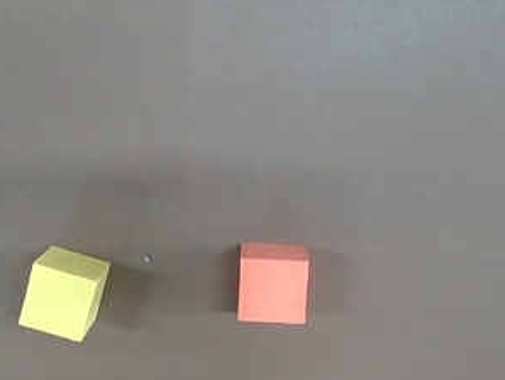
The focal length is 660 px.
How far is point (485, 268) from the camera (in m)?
0.647
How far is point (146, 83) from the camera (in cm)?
61.1
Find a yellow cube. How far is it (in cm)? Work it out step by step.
Position in the image: (66, 284)
Edges: (52, 332), (75, 252)
Size in the image = sqrt((75 - 52)^2 + (332 - 252)^2) = 83 px
True size: about 7.8 cm
Depth = focal length * true size / size in the image = 660 * 7.8 / 83 = 62.0 cm
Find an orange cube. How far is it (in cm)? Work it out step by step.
Position in the image: (273, 284)
Edges: (239, 281), (307, 285)
Size in the image = sqrt((307 - 239)^2 + (285 - 281)^2) = 68 px
True size: about 6.1 cm
Depth = focal length * true size / size in the image = 660 * 6.1 / 68 = 59.2 cm
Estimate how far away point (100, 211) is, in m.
0.637
